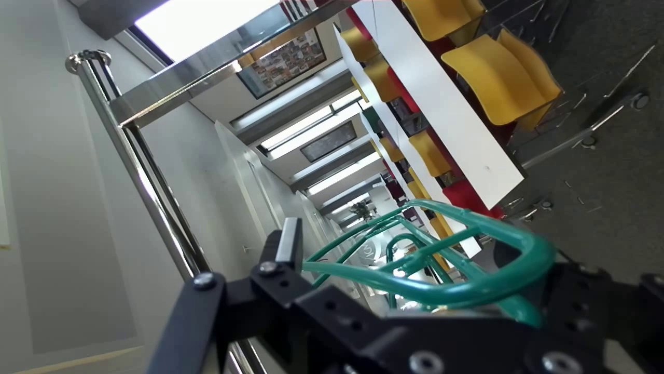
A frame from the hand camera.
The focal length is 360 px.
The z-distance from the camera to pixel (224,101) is 5175 millimeters.
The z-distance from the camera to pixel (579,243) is 3015 millimeters.
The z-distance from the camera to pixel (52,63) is 1713 millimeters.
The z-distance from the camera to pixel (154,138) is 3389 millimeters.
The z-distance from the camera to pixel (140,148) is 325 millimeters.
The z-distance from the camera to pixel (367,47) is 3724 millimeters.
